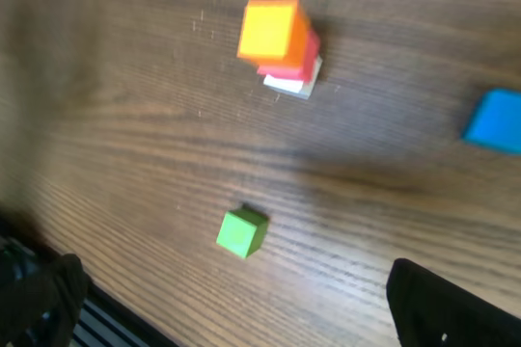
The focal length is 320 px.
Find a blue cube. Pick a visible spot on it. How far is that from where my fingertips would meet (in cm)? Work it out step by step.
Where the fingertips would meet: at (234, 273), depth: about 9.9 cm
Blue cube: at (504, 121), depth: about 15.3 cm
Ahead = object depth - fingertip depth = 15.3 - 9.9 = 5.4 cm
Right of the fingertips: about 13.2 cm
Down from the fingertips: about -5.7 cm
Straight-line distance = sqrt(ahead^2 + right^2 + down^2) = sqrt(5.4^2 + 13.2^2 + (-5.7)^2) = 15.4 cm
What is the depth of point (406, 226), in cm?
19.8
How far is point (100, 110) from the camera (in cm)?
32.1
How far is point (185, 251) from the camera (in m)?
0.28
